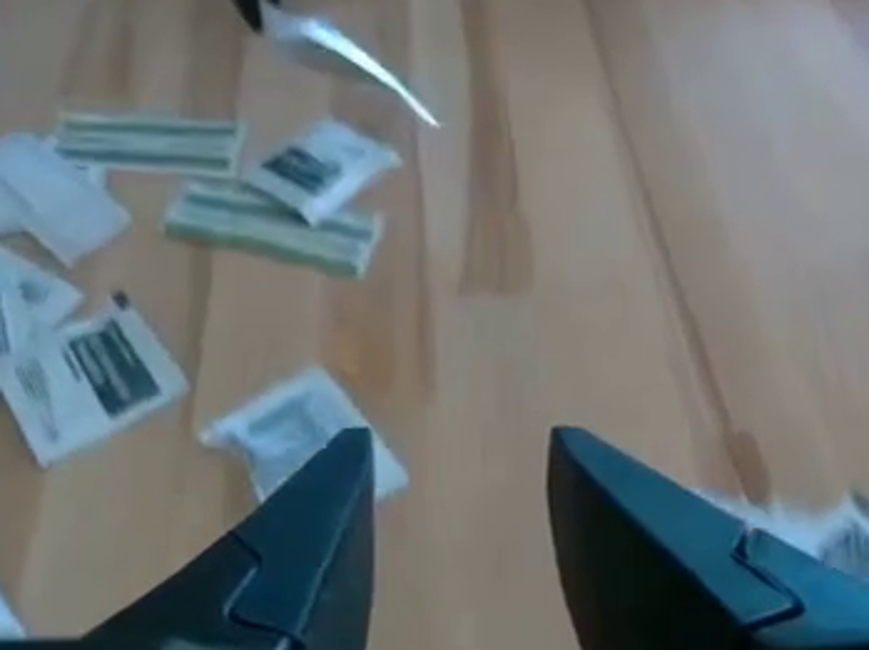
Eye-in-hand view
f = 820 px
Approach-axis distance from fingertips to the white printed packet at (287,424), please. 0.157 m
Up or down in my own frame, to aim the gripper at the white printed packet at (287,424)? down
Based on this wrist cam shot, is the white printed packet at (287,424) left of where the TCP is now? yes
